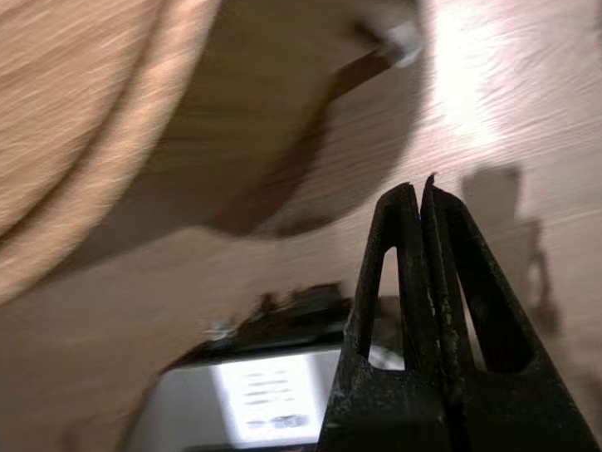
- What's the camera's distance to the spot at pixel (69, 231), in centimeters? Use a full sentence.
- In camera coordinates, the spot at pixel (69, 231) has a depth of 17.5 centimeters.
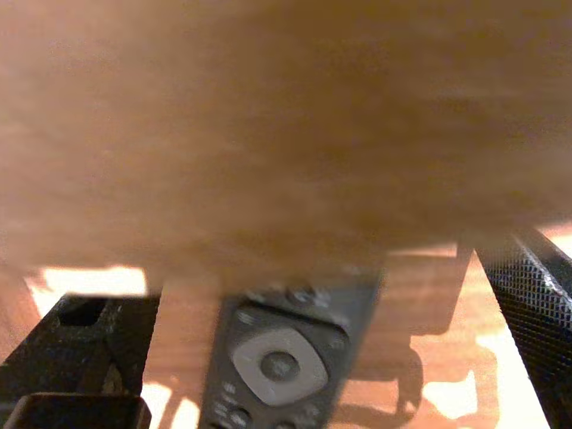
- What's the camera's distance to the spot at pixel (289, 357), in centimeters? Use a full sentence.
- In camera coordinates, the spot at pixel (289, 357) has a depth of 11.9 centimeters.
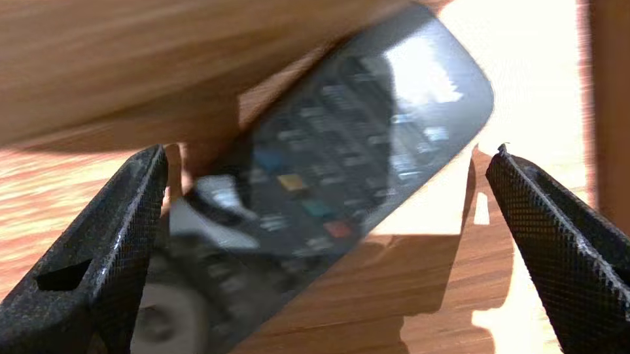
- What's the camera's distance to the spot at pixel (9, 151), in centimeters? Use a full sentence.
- In camera coordinates, the spot at pixel (9, 151) has a depth of 12.9 centimeters.
